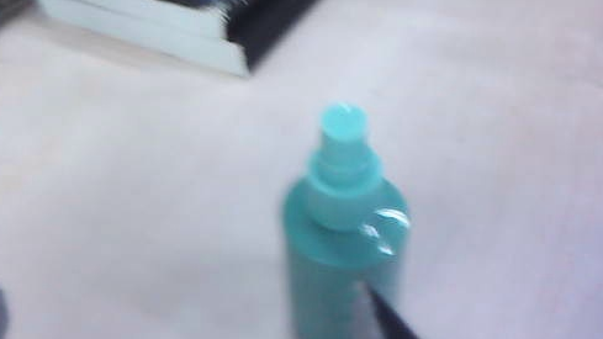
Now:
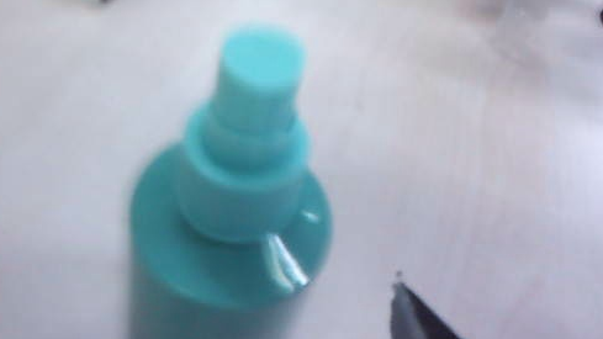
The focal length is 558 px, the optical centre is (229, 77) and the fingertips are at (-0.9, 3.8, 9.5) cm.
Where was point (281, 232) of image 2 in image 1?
[372, 222]
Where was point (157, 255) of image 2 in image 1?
[300, 242]
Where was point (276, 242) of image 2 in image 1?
[370, 228]
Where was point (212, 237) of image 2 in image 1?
[330, 228]
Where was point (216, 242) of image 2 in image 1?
[333, 231]
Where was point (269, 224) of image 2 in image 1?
[363, 218]
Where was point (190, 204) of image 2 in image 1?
[315, 209]
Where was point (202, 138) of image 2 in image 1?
[318, 170]
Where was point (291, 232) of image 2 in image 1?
[379, 221]
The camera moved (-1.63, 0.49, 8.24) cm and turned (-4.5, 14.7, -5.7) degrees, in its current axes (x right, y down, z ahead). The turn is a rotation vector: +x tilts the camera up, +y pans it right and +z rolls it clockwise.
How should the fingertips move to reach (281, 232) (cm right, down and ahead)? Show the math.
In image 1: (372, 222)
Lens distortion: small
Without the rotation = (372, 222) rotated by (4.5, -14.7, 5.7) degrees = (213, 178)
Shift in x = 213 - 281 = -68 px
Pixels from centre = 213 - 229 = -16 px
Depth = (focal length * move right - pixels from centre * move ahead) / shift = (558 * (-1.63) - (-16) * 8.24) / (-68) = (-909.54 - (-131.84)) / (-68) = -777.7 / (-68) = 11.4 cm
Right of the camera = (x - centre x) * depth / focal length = (281 - 229) * 11.4 / 558 = 1.1 cm
Down from the camera = (y - centre y) * depth / focal length = (232 - 77) * 11.4 / 558 = 3.2 cm
Offset = (right, down, depth) - fingertips = (1.1, 3.2, 11.4) - (-0.9, 3.8, 9.5) = (2.0, -0.6, 1.9) cm
If I closed now, would that point be between the fingertips? no
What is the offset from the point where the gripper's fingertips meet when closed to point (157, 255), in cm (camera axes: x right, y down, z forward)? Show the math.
In image 1: (300, 242)
Lens distortion: small
Without the rotation = (300, 242) rotated by (4.5, -14.7, 5.7) degrees = (142, 195)
Shift in y = 195 - 255 = -60 px
Pixels from centre = 195 - 77 = 118 px
Depth = (focal length * move down - pixels from centre * move ahead) / shift = (558 * 0.49 - 118 * 8.24) / (-60) = (273.42 - 972.32) / (-60) = -698.9 / (-60) = 11.6 cm
Right of the camera = (x - centre x) * depth / focal length = (157 - 229) * 11.6 / 558 = -1.5 cm
Down from the camera = (y - centre y) * depth / focal length = (255 - 77) * 11.6 / 558 = 3.7 cm
Offset = (right, down, depth) - fingertips = (-1.5, 3.7, 11.6) - (-0.9, 3.8, 9.5) = (-0.6, -0.1, 2.1) cm
If I closed now, would that point be between the fingertips? no
